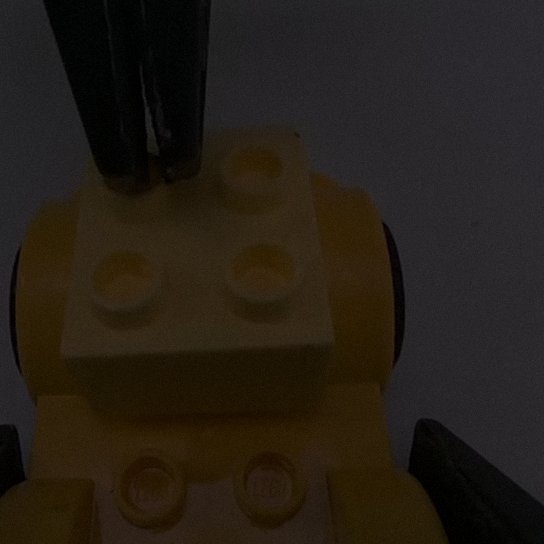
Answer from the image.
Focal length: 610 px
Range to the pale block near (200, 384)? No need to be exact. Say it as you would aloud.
eight centimetres

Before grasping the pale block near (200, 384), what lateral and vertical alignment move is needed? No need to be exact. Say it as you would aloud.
left: zero centimetres, up: two centimetres

